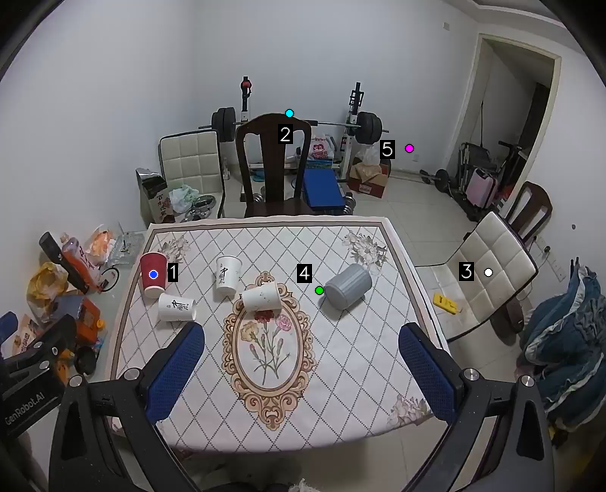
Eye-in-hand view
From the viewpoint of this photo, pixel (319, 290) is 24 inches away.
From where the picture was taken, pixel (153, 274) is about 21 inches away.
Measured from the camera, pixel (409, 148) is 92 inches away.
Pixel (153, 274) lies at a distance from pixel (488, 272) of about 51 inches.
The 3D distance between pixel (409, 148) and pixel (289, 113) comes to 57 inches.
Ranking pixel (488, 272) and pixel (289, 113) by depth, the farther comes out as pixel (289, 113).
